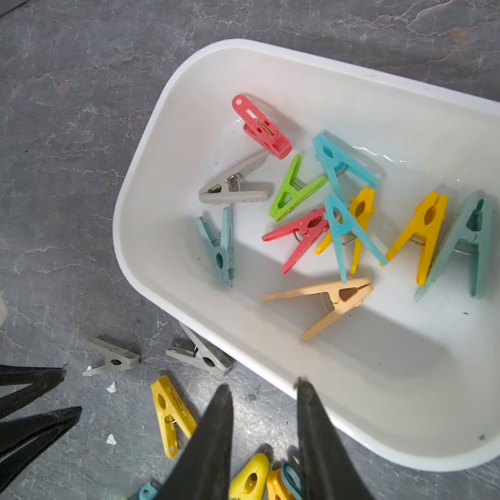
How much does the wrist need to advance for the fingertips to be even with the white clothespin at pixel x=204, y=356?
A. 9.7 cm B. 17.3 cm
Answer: A.
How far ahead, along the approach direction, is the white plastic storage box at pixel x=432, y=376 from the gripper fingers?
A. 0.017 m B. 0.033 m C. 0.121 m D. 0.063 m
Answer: D.
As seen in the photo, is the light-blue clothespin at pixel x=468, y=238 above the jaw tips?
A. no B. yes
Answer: B.
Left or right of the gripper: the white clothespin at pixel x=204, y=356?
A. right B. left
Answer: B.
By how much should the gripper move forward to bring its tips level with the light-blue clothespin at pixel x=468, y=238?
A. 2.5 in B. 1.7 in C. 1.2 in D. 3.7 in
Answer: D.
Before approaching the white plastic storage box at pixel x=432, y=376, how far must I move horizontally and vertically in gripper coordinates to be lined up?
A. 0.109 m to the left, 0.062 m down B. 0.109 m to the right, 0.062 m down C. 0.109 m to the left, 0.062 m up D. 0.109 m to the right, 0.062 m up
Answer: B.
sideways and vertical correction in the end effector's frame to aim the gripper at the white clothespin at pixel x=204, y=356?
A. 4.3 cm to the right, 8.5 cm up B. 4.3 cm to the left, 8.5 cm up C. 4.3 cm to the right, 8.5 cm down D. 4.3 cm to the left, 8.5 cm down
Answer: D.
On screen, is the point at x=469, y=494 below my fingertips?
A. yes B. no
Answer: A.
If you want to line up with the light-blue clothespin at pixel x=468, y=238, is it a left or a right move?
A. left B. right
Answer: B.
